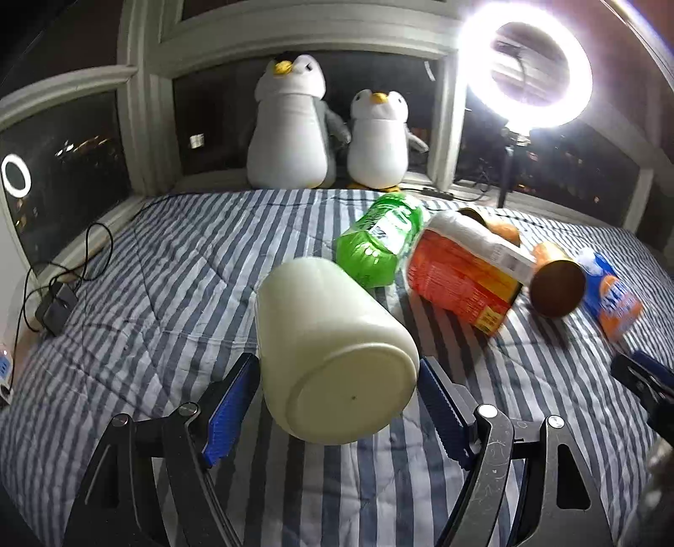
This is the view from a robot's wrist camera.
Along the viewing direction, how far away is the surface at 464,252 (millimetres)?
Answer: Close to 180 millimeters.
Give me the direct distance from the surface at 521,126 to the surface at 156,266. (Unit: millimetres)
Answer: Roughly 672 millimeters in a straight line.
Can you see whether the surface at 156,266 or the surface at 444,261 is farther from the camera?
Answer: The surface at 156,266 is the farther one.
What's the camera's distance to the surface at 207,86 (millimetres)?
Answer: Approximately 425 millimeters.
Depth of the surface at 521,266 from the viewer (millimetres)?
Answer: The depth is 161 millimeters.
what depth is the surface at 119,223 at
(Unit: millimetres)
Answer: Looks like 414 millimeters.
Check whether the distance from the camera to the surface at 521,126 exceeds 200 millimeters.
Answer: Yes.
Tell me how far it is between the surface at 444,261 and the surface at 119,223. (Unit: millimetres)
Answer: Roughly 625 millimeters.
